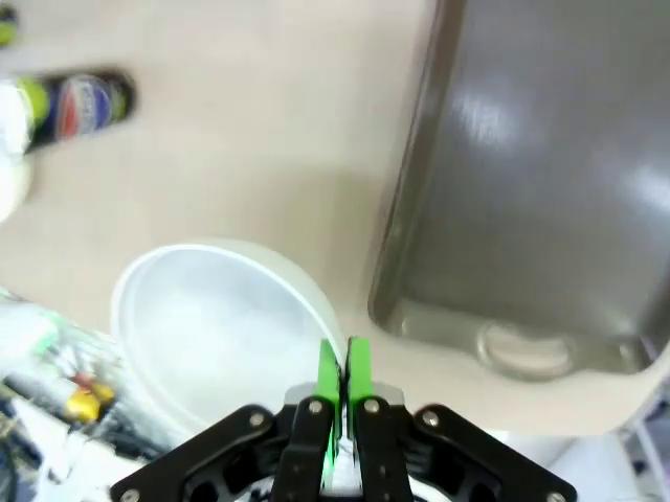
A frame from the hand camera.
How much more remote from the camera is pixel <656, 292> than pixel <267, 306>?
92 mm
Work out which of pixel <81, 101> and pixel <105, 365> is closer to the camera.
pixel <81, 101>
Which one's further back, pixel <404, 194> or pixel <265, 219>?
pixel <265, 219>
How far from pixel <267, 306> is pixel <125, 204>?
213 mm
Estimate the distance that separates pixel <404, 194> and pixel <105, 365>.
685 mm
